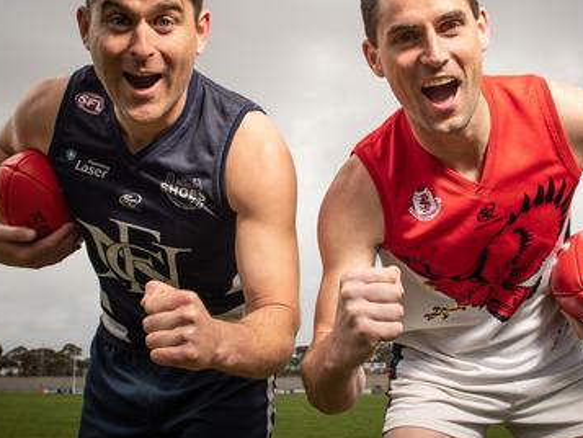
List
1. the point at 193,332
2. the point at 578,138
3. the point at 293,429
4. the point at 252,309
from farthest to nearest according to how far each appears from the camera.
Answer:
1. the point at 293,429
2. the point at 578,138
3. the point at 252,309
4. the point at 193,332

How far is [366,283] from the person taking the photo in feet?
8.82

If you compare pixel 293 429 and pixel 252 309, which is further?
pixel 293 429

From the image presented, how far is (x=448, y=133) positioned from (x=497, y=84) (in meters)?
0.61

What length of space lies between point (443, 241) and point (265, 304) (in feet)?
3.22

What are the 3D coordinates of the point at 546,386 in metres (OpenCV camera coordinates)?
(1.24, 0.81, 3.80)

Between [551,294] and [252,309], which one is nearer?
[252,309]

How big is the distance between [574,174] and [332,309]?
4.69 feet

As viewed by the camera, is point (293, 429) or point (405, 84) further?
point (293, 429)

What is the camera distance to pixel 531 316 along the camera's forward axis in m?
3.98

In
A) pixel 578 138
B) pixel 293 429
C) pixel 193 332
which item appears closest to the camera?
pixel 193 332

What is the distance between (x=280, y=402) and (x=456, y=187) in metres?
41.7

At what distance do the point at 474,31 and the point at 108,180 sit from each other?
1905 millimetres

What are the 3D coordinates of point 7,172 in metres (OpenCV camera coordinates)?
(-1.46, -0.24, 4.03)

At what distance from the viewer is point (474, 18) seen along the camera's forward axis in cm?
379

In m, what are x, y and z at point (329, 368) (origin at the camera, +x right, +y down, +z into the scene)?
(0.15, 0.59, 3.07)

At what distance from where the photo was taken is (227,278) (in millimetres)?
3880

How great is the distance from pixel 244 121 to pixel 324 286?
0.86m

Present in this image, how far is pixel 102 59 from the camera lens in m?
3.46

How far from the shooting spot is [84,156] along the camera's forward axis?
12.8ft

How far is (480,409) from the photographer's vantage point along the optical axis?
368 centimetres

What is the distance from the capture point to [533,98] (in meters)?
3.93

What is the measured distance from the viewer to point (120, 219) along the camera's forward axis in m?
3.82
